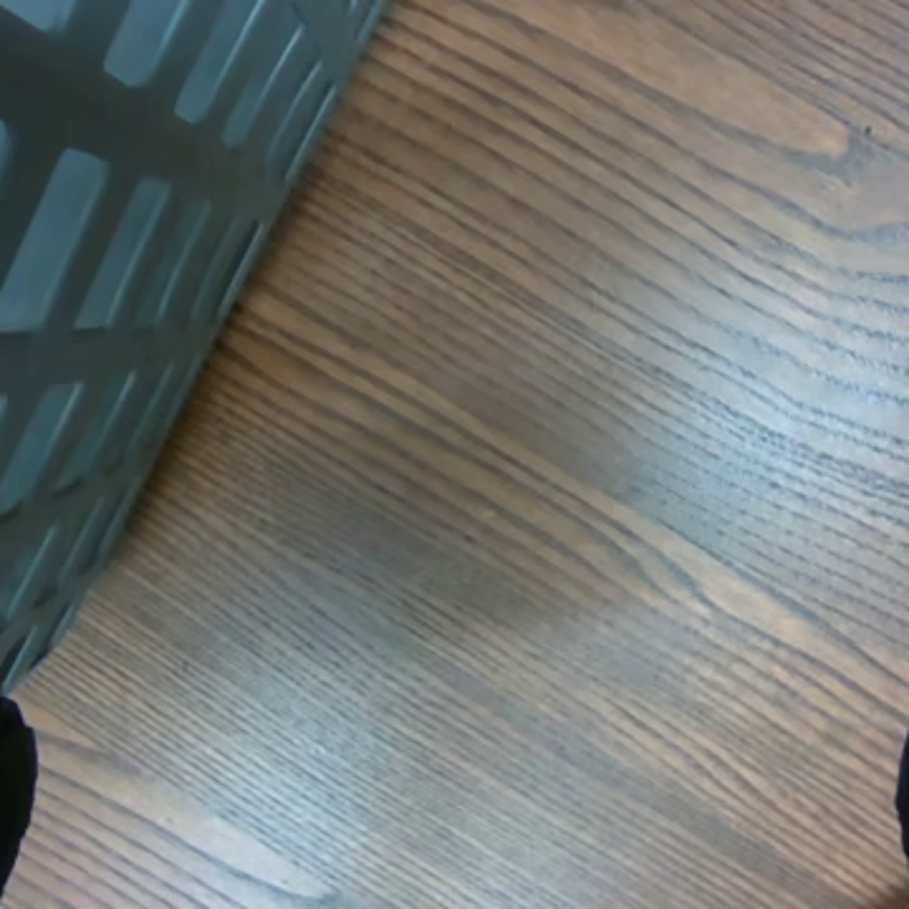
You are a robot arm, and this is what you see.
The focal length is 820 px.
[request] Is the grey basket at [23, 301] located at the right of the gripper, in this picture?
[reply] nope
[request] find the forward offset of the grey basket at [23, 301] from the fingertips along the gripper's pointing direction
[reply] Close to 4.2 centimetres.
